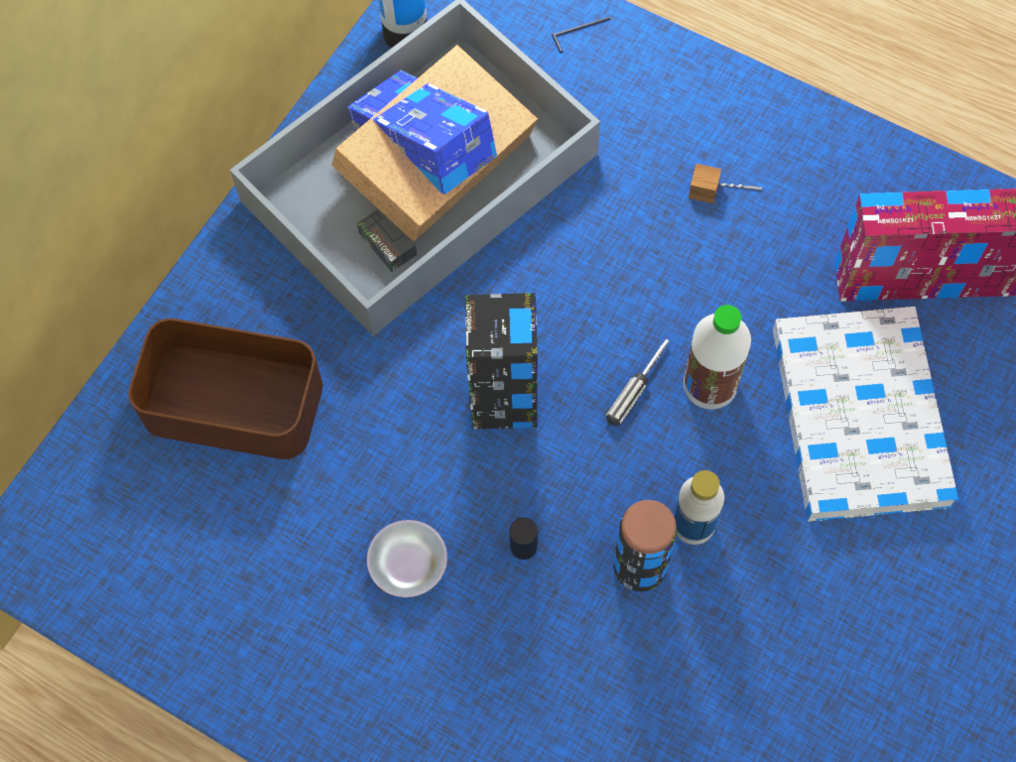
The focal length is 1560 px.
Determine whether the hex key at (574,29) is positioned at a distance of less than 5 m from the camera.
Yes.

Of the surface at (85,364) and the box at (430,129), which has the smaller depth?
The box at (430,129).

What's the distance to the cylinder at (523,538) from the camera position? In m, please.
1.73 m.

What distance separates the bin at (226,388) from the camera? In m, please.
1.87 m.

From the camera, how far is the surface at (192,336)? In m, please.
1.86 m.

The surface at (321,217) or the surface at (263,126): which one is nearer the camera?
The surface at (321,217).

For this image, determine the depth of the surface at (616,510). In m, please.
1.80 m.

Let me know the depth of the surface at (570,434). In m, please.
1.84 m.

